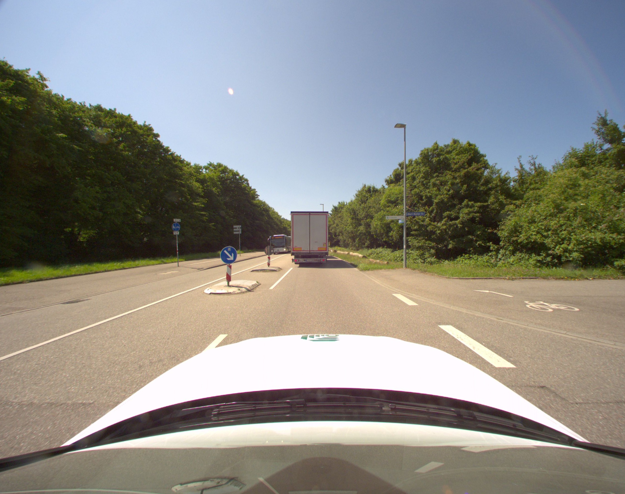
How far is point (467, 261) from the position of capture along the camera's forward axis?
13.3 meters

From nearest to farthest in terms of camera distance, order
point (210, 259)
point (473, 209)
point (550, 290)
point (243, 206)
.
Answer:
point (550, 290), point (473, 209), point (210, 259), point (243, 206)

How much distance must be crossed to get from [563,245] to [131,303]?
51.2 ft

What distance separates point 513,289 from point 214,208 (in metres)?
45.8

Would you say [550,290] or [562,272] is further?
[562,272]

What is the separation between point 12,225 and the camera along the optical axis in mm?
16423

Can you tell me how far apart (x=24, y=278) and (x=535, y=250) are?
2326 centimetres

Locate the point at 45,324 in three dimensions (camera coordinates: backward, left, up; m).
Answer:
(-4.89, 5.68, -1.62)

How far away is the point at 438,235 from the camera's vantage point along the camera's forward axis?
15875 millimetres

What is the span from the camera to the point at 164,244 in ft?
88.1

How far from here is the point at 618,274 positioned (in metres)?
8.33

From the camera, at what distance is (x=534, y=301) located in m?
5.85

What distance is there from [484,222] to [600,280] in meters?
8.75

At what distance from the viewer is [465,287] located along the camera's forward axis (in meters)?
7.60

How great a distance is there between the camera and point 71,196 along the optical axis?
18.1m

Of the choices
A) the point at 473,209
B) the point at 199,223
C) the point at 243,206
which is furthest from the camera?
the point at 243,206

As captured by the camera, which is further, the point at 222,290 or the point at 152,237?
the point at 152,237

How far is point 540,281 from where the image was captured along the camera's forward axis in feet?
26.7

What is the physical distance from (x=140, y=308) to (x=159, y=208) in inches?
1325

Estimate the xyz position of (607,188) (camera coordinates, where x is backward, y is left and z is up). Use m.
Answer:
(-12.29, -15.25, 2.95)

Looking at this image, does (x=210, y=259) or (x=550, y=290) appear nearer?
(x=550, y=290)

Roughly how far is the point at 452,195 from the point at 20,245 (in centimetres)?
3133

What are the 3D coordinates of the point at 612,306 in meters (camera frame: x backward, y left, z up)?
(-5.27, -6.65, -1.35)
